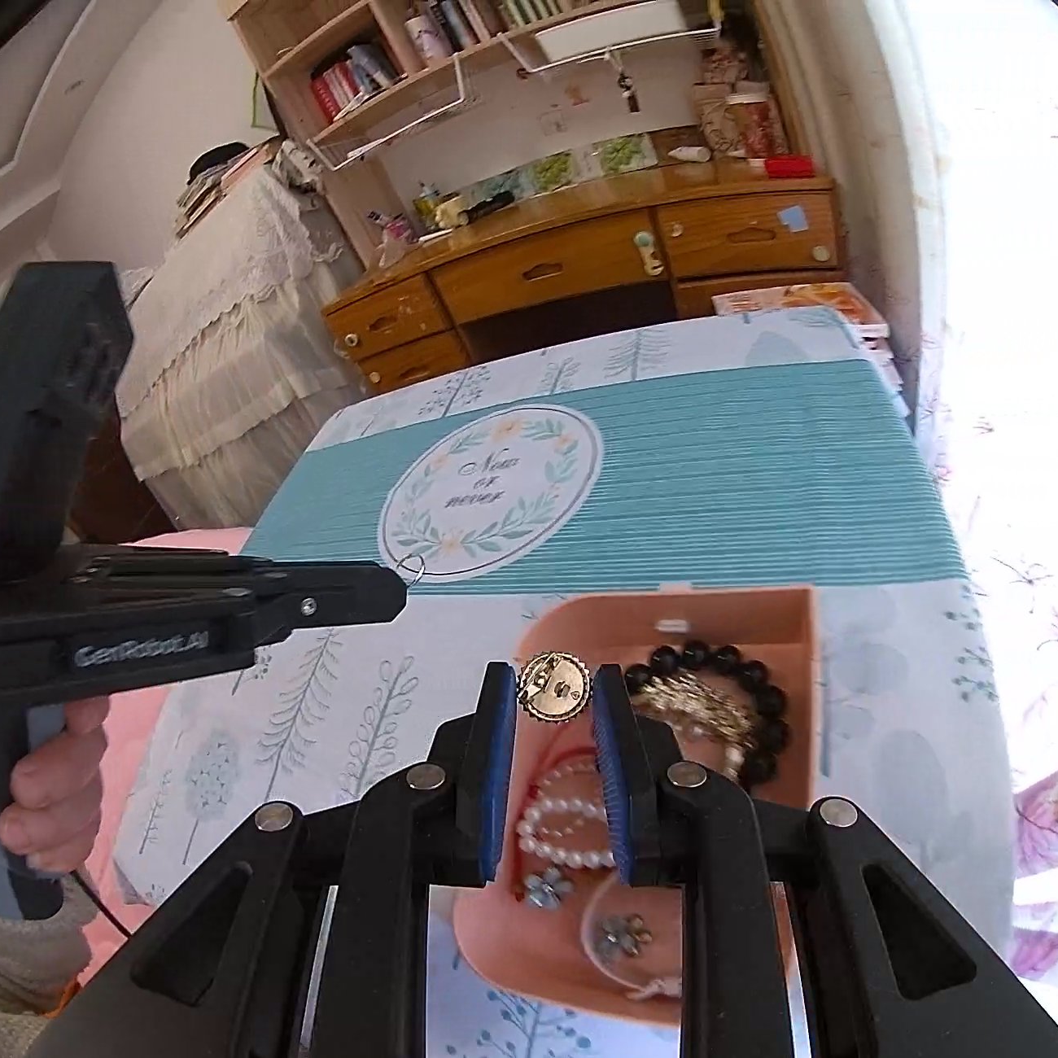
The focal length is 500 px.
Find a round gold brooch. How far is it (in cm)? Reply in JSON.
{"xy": [556, 690], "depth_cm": 11.8}
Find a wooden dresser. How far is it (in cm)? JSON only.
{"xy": [570, 269], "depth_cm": 86.5}
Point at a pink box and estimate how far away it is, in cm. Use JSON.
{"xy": [733, 607], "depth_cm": 21.0}
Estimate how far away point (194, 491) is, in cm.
163.4
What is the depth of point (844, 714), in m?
0.19
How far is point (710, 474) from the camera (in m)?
0.32
